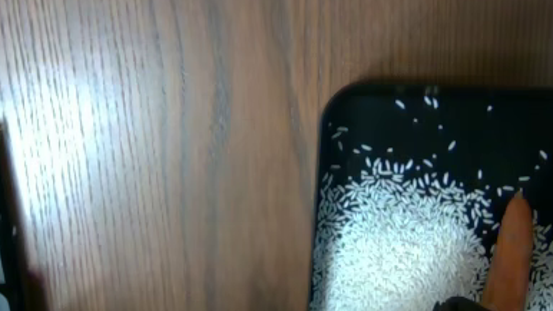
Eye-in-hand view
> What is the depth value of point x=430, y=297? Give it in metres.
0.327
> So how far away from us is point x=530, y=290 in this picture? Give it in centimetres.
33.2
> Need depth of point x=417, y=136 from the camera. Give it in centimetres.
30.5
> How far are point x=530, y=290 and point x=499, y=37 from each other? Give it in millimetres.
167
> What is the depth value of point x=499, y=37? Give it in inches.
11.9
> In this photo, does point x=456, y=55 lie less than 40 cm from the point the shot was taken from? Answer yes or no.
Yes
